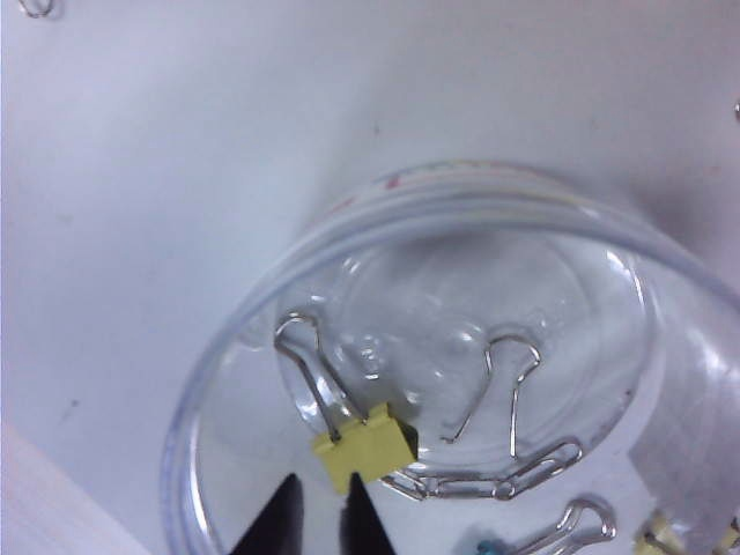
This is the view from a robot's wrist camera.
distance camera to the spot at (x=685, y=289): 132 mm
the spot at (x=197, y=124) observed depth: 131 mm
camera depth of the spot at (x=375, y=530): 80 mm
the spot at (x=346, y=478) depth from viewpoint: 140 mm
